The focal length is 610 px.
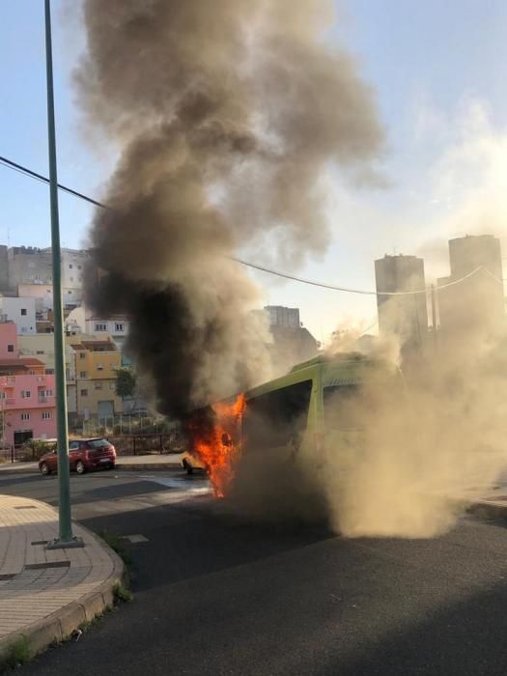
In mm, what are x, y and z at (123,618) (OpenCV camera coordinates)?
(-990, 2130, 4660)

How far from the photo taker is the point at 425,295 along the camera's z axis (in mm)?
19016

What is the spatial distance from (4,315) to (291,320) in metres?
54.0

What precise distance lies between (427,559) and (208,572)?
213cm

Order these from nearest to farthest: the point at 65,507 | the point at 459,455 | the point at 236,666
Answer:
the point at 236,666, the point at 65,507, the point at 459,455

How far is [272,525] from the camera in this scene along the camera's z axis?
849 cm

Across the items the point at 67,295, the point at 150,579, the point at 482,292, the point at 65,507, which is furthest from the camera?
the point at 67,295

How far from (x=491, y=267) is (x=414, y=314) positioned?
3.92 metres

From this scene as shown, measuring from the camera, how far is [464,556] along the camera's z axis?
5.96 metres

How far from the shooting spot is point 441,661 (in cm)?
345

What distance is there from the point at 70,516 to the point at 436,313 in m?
13.6

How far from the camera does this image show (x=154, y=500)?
12.5 metres

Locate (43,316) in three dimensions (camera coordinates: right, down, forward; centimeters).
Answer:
(-2578, -267, 7550)

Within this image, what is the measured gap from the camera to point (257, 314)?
15.0 m

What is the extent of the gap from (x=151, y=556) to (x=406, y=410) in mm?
4197

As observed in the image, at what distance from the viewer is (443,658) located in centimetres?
350

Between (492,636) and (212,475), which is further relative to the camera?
(212,475)

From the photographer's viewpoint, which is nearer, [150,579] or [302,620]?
[302,620]

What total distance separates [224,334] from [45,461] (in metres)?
13.3

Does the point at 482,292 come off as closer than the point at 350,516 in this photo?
No

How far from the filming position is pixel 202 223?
40.9 ft

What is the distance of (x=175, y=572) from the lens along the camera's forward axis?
6191 millimetres

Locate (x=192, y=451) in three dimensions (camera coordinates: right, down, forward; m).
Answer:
(-1.31, 2.44, 13.18)
